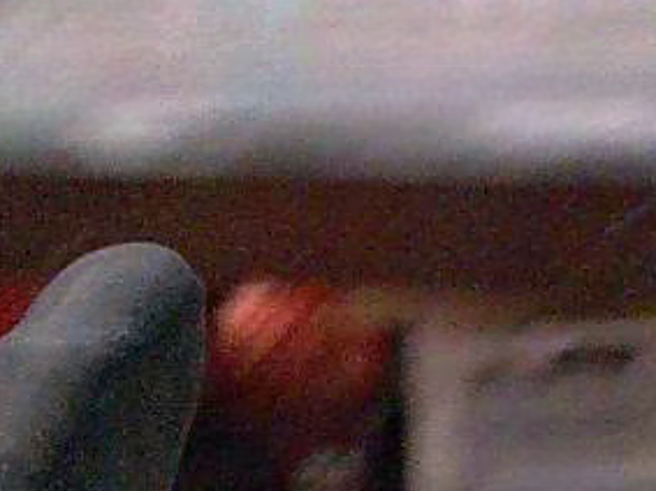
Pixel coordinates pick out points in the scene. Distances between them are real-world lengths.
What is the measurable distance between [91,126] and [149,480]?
0.980 feet

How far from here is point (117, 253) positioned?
0.314ft

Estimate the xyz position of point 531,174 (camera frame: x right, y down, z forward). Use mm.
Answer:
(75, -26, 340)

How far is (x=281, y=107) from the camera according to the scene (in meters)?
0.38

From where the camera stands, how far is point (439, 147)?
34.5 centimetres

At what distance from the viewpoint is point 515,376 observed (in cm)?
93.5

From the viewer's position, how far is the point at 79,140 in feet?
1.19

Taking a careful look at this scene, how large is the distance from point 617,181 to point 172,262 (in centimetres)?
27.2

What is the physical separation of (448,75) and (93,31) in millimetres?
188

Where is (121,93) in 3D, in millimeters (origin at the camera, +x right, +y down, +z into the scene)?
(-84, -63, 404)

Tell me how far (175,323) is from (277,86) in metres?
0.32

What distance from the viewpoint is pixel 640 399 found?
2.942 feet

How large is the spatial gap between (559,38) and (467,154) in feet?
0.47

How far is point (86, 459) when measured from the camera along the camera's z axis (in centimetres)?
7.2

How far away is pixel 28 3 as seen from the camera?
53.6cm

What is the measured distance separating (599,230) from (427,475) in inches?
26.70

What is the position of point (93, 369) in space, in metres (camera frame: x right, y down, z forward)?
(-0.018, 0.010, 0.076)

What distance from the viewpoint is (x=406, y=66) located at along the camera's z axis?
423 mm
